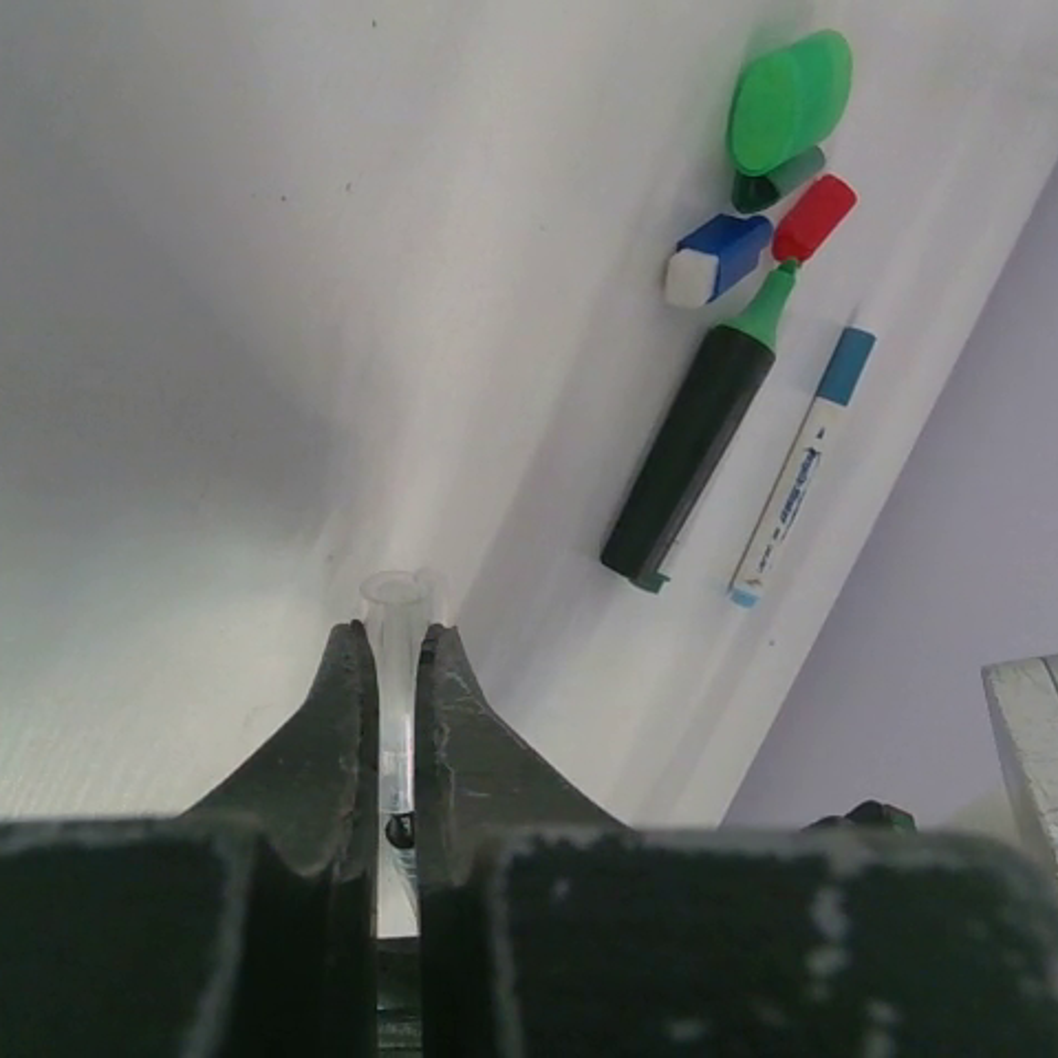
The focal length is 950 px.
Q1. If the true camera distance of the blue cap @ (x=858, y=342) were mistakenly recorded as the distance of the thick black-barrelled marker @ (x=728, y=369), would the recorded value for the thick black-barrelled marker @ (x=728, y=369) be too high or too low?
A1. too high

Q2. With two side-by-side cameras at this spot, which would have the bigger pixel offset between views: the blue cap @ (x=858, y=342) or the thick black-barrelled marker @ (x=728, y=369)?
A2. the thick black-barrelled marker

Q3. To put the thick black-barrelled marker @ (x=728, y=369) dead centre, is aiming the camera a bit more to the left the correct fix?
A3. no

